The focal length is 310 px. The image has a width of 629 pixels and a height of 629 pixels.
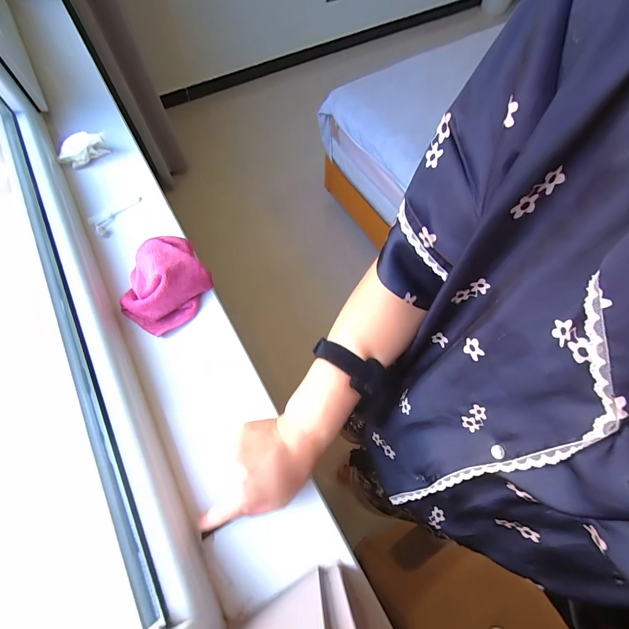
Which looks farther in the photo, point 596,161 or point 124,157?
point 124,157

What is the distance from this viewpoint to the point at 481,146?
0.708ft

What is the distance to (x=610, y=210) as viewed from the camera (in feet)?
0.524

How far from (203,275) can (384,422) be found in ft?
0.948

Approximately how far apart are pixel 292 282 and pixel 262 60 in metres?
1.516

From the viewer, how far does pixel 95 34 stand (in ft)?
4.735

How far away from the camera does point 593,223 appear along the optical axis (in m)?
0.168

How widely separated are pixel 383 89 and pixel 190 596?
1671 millimetres

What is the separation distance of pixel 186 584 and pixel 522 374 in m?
0.325

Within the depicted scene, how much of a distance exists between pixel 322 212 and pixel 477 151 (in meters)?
1.976

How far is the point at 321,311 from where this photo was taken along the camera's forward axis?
2.704 m

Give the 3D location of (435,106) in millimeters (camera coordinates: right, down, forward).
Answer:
(507, -876, 1353)

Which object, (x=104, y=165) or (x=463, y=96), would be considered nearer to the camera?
(x=463, y=96)

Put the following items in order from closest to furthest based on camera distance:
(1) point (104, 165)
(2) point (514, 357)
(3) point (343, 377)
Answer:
1. (2) point (514, 357)
2. (3) point (343, 377)
3. (1) point (104, 165)

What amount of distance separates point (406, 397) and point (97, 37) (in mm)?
2067

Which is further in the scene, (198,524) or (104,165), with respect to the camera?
(104,165)

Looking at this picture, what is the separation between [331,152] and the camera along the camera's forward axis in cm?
150.9

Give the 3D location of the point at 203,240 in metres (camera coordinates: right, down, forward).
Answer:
(-0.741, -0.490, 2.074)

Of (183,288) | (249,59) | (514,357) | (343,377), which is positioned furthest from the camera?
(249,59)

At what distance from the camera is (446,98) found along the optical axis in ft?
4.473

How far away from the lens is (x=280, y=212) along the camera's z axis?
81.10 inches

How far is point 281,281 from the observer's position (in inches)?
98.43

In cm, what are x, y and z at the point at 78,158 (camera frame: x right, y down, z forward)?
(-39.4, -25.9, 52.0)
